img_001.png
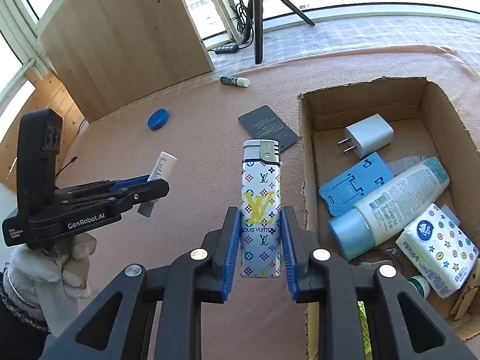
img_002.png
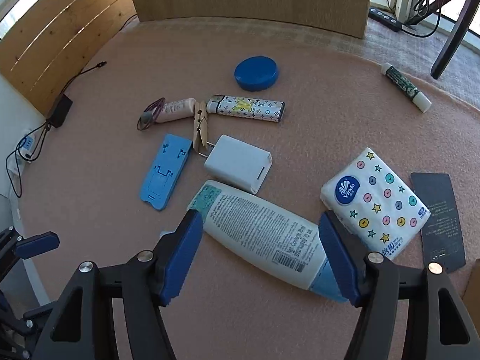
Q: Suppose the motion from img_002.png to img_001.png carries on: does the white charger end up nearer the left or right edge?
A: Right
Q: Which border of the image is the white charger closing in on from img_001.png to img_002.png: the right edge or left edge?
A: Left edge
